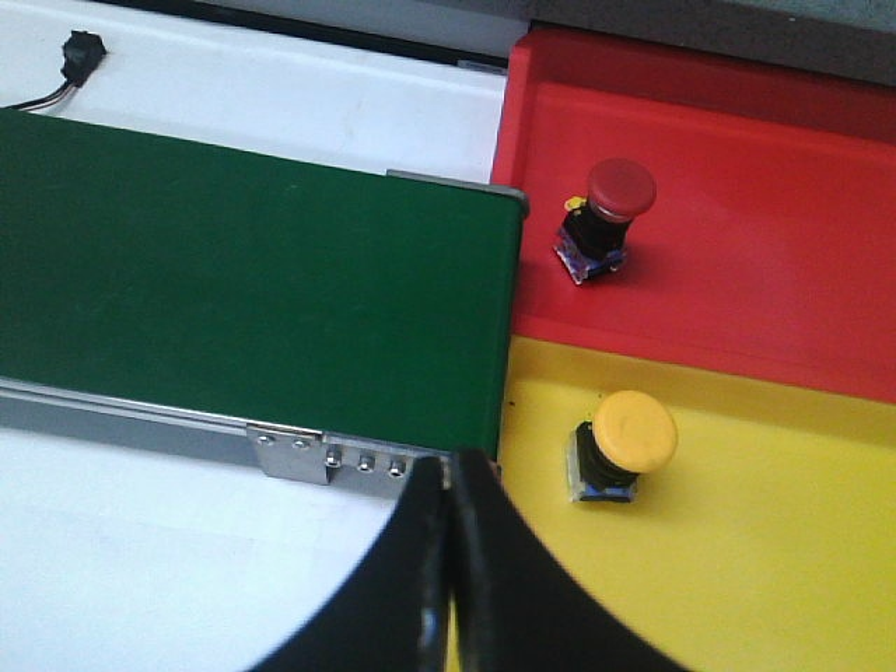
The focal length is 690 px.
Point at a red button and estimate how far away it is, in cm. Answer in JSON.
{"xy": [620, 182], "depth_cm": 37.3}
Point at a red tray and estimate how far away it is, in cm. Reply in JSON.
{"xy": [758, 273], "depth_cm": 44.5}
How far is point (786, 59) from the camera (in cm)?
46.5
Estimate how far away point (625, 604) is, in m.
0.342
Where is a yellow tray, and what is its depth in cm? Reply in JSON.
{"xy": [751, 556], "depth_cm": 35.7}
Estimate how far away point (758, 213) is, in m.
0.472
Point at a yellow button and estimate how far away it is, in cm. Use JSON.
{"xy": [636, 434], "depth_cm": 30.9}
